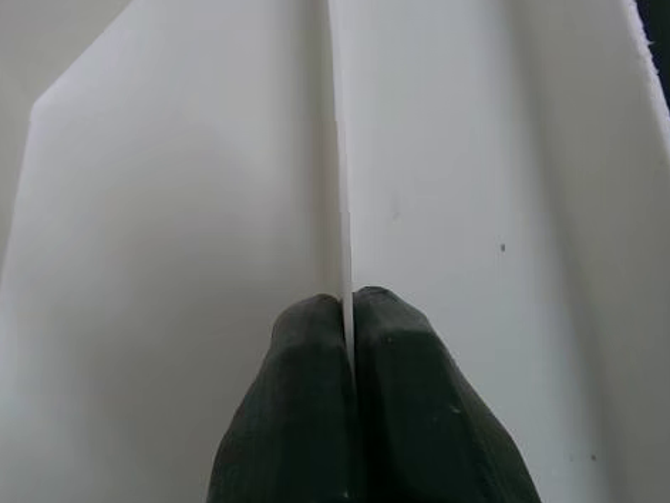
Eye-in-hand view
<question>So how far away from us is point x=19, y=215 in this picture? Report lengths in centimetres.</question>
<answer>approx. 13.5cm</answer>
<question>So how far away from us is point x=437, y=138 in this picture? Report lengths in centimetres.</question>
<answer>approx. 12.4cm</answer>
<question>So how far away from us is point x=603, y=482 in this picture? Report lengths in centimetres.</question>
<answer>approx. 9.4cm</answer>
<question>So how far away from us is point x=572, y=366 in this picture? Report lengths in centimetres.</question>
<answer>approx. 10.7cm</answer>
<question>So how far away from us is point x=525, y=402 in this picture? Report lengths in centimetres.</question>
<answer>approx. 10.4cm</answer>
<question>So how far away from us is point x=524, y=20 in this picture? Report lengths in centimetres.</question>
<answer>approx. 13.9cm</answer>
